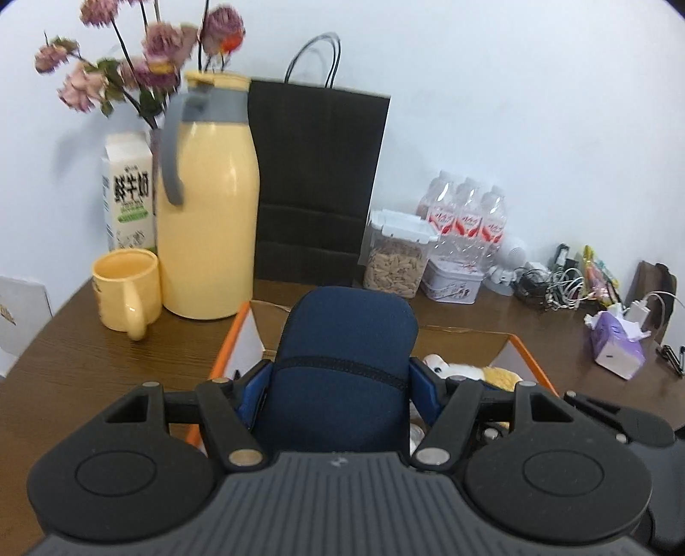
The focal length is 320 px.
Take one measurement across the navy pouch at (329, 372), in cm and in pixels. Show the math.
Real size ≈ 5.6 cm
Endpoints: (272, 368), (409, 378)
Apparent size = √((409 - 272)² + (378 - 368)²) = 137 px
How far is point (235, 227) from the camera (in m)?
0.379
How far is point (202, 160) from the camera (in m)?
0.318
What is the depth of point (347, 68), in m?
0.493
